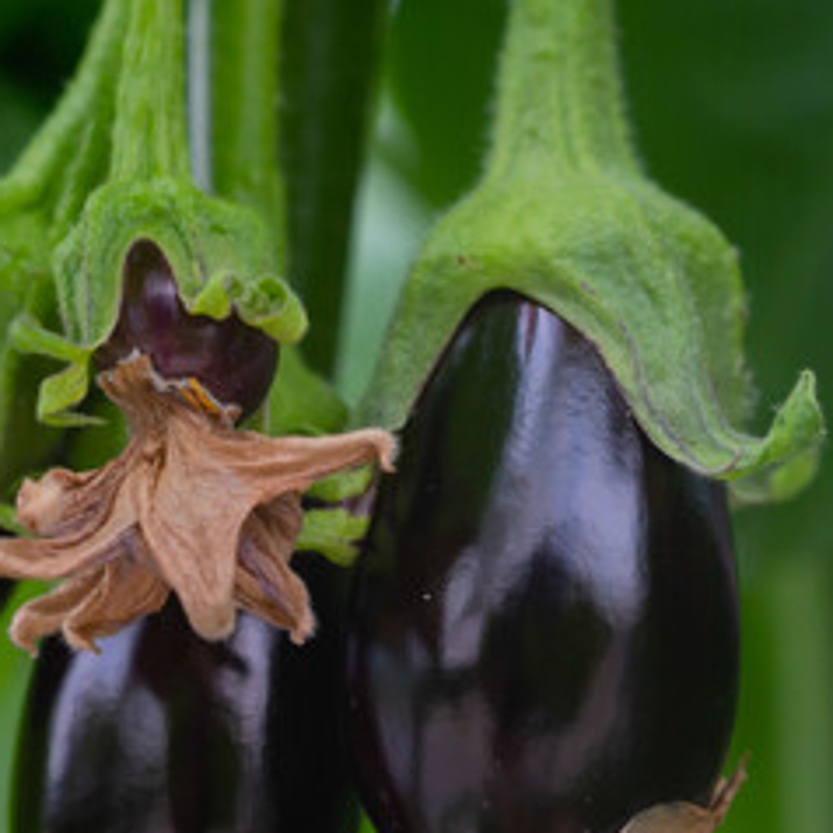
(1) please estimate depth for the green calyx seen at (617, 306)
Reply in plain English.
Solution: Looking through the camera, the green calyx seen at (617, 306) is about 41.4 centimetres away.
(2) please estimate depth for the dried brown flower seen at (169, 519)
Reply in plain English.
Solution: Looking through the camera, the dried brown flower seen at (169, 519) is about 39.6 centimetres away.
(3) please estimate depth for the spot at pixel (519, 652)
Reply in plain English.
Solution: Looking through the camera, the spot at pixel (519, 652) is about 39.0 centimetres away.
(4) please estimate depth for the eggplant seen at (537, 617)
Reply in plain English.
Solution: Looking through the camera, the eggplant seen at (537, 617) is about 39.0 centimetres away.
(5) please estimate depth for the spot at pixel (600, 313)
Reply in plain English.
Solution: Looking through the camera, the spot at pixel (600, 313) is about 41.4 centimetres away.
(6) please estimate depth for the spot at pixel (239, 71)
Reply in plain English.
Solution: Looking through the camera, the spot at pixel (239, 71) is about 44.0 centimetres away.
